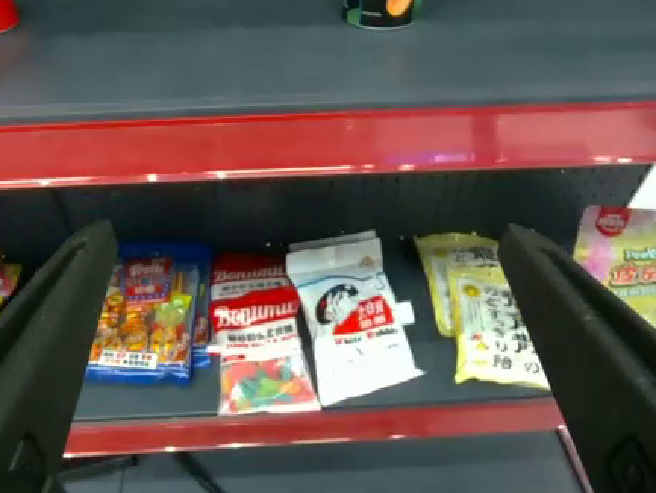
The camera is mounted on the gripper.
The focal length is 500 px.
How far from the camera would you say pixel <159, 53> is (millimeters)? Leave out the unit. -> 378
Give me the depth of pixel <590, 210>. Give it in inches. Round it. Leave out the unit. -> 25
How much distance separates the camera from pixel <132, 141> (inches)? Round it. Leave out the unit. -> 12
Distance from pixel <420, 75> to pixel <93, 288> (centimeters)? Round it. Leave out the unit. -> 31
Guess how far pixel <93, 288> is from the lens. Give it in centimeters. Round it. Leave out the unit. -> 10
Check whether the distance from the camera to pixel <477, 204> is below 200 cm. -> Yes.
